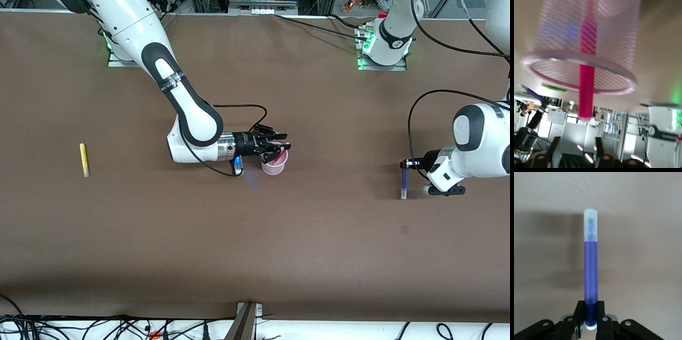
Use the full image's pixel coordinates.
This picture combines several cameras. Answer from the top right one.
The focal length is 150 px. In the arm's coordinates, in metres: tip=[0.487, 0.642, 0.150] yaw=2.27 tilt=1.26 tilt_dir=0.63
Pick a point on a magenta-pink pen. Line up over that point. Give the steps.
Magenta-pink pen: at (587, 76)
Where the gripper would land: (602, 24)
Offset right in the picture: about -0.002 m
Offset up in the picture: about 0.052 m (as if seen from straight overhead; perspective puts the point's pixel below the landing spot)
Picture right, in the arm's axes = (cos(yaw), sin(yaw)) = (cos(2.27), sin(2.27)) = (-0.644, 0.765)
Picture up, in the arm's axes = (-sin(yaw), cos(yaw)) = (-0.765, -0.644)
Move = offset right * picture right + offset up * picture up = -0.002 * (-0.644, 0.765) + 0.052 * (-0.765, -0.644) = (-0.038, -0.035) m
Target = tip + move = (0.487, 0.642) + (-0.038, -0.035) = (0.449, 0.607) m
Distance to move = sqrt((-0.038)^2 + (-0.035)^2) = 0.052 m
Already lined up (within 0.02 m)? 0.052 >= 0.02, so no
